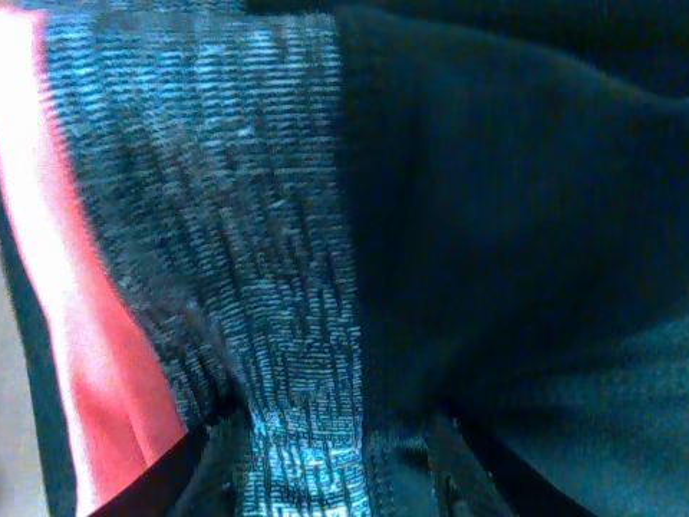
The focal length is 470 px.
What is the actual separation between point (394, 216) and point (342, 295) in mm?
20

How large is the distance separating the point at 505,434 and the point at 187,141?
0.304ft

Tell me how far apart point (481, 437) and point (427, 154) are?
0.175 ft

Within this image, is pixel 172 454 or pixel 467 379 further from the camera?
pixel 467 379

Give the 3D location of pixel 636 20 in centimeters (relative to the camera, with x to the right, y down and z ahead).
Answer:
(5.8, -4.7, 9.3)

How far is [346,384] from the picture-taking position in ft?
0.333

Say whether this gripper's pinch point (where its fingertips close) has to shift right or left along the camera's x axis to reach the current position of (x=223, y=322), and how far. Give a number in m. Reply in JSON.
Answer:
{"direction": "left", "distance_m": 0.024}

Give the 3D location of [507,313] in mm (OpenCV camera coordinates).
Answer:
(35, 12, 100)

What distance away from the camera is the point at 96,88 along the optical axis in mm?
86

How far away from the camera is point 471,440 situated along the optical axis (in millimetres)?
73

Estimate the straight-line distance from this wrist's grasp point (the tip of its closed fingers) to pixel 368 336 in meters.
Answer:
0.019

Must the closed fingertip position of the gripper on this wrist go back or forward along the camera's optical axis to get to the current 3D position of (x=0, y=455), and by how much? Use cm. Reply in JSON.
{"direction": "forward", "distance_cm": 2.0}

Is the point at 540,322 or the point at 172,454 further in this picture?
the point at 540,322

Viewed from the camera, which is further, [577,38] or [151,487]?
[577,38]

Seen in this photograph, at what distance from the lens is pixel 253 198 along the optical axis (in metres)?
0.093

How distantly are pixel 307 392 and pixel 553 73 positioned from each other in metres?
0.083

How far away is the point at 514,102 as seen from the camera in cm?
9.3

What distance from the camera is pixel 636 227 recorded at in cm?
9.7

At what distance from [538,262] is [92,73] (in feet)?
0.311

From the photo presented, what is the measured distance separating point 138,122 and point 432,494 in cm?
10.3

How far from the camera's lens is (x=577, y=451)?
4.17 inches

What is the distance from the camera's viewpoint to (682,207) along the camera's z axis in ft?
0.314

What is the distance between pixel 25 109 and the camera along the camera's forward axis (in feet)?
0.289

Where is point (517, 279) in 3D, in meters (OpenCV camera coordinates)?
(0.036, 0.004, 0.098)

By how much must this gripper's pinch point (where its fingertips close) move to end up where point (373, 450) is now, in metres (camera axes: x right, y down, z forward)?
(0.009, 0.010, 0.010)
